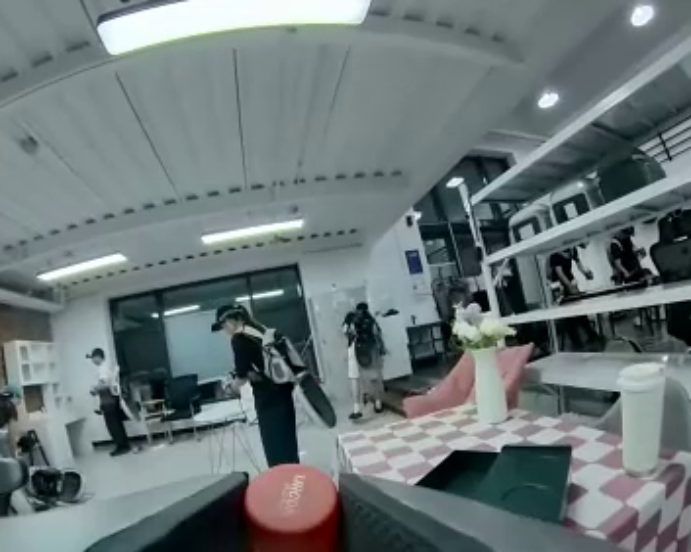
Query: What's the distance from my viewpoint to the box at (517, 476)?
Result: The depth is 408 mm.
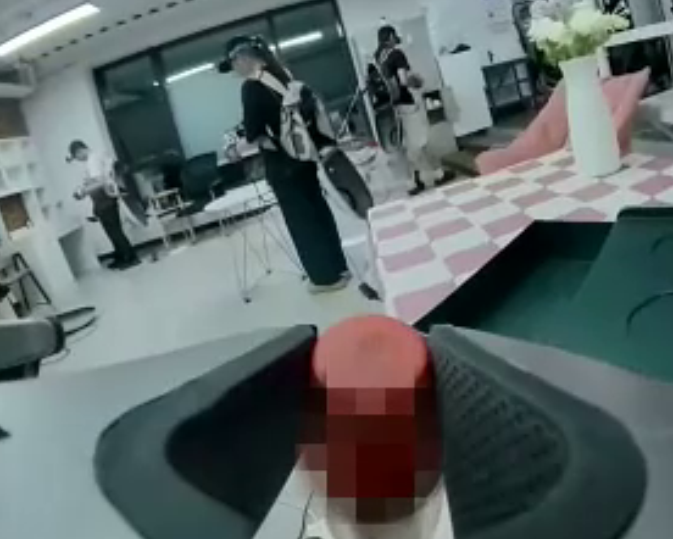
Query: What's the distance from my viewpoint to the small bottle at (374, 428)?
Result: The depth is 106 mm.
